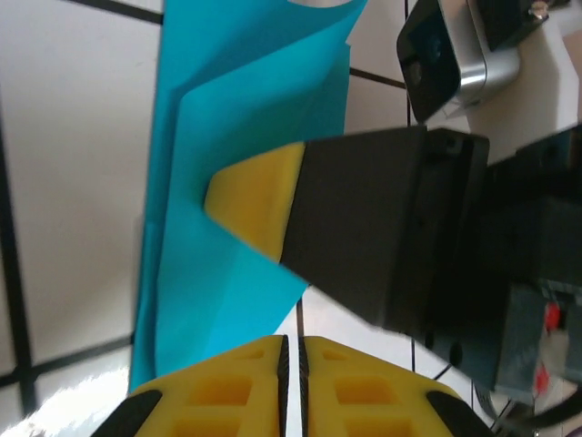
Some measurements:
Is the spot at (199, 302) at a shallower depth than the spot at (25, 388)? No.
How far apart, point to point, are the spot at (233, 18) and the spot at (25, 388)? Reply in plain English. The estimated distance from the spot at (25, 388) to the spot at (233, 18) is 5.3 inches.
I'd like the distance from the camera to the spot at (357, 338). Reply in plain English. The camera is separated from the spot at (357, 338) by 7.6 inches.
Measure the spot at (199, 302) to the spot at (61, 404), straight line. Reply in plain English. The Euclidean distance from the spot at (199, 302) to the spot at (61, 404) measures 1.9 inches.
